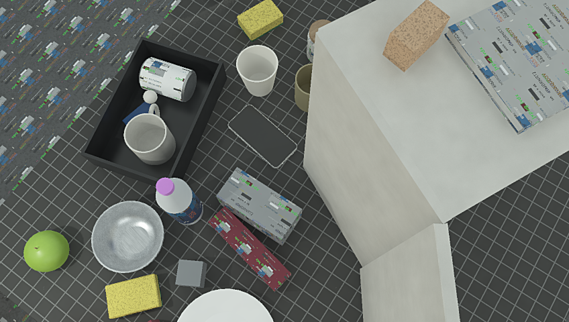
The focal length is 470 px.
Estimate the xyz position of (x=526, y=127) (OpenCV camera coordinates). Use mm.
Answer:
(253, -35, 486)

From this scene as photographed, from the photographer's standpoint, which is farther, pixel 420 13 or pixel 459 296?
pixel 459 296

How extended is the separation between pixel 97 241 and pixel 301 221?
42.2 cm

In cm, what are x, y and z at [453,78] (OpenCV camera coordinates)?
(18.9, -9.2, 52.0)

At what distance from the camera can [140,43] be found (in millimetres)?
1051

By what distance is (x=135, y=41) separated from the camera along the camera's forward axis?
217.4cm

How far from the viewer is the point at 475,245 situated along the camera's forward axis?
97.8 centimetres

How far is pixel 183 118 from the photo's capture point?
3.514 feet

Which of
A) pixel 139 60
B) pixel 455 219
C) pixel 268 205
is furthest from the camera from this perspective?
pixel 139 60

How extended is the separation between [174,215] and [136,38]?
152.4 centimetres

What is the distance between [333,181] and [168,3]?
174.5 cm

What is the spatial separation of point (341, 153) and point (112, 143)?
1.965 feet

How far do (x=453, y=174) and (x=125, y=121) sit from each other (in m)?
0.78

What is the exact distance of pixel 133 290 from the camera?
3.049 feet

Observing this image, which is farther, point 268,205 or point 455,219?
point 455,219

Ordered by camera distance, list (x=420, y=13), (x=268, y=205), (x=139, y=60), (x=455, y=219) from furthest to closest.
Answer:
(x=139, y=60) > (x=455, y=219) > (x=268, y=205) > (x=420, y=13)

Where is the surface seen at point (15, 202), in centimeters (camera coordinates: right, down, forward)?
(-58.8, 9.2, 101.6)

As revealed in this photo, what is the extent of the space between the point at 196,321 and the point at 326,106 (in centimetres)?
54.0

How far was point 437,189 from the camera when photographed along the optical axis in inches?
18.94

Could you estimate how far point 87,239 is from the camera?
989 millimetres

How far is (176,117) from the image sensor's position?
1.07 metres

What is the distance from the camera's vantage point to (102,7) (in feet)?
7.33
